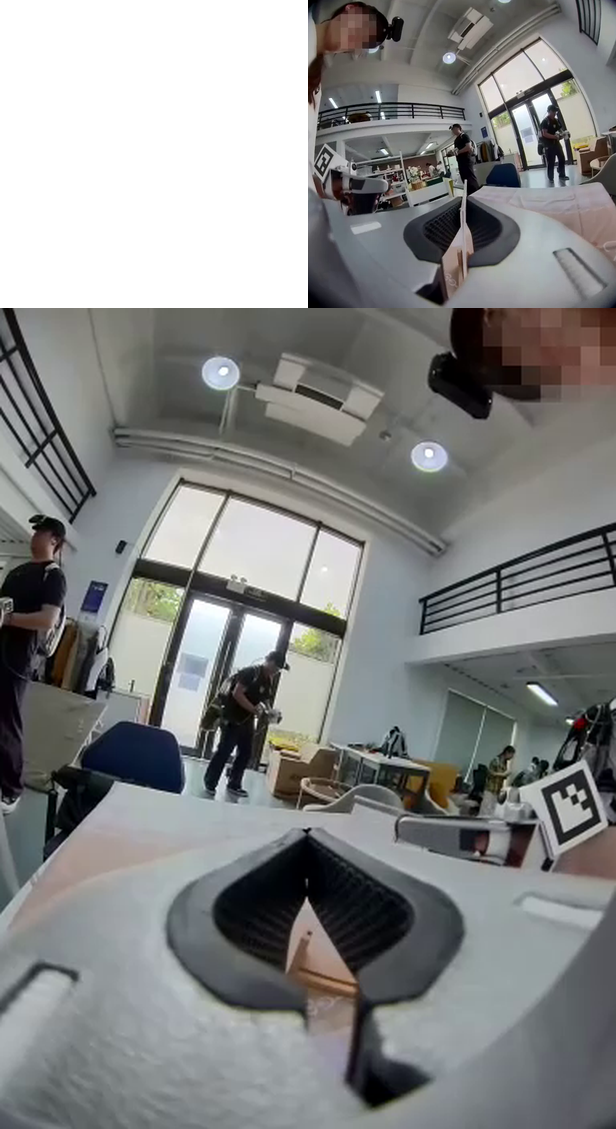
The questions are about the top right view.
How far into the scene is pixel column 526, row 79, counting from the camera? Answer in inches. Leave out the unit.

93.8

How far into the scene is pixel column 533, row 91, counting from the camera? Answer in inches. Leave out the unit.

90.4

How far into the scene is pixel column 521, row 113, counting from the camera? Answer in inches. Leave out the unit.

113.4

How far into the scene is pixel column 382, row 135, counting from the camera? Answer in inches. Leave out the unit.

102.5

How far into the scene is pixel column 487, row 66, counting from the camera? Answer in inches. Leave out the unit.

124.2

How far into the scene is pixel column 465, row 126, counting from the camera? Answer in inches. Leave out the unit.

174.2

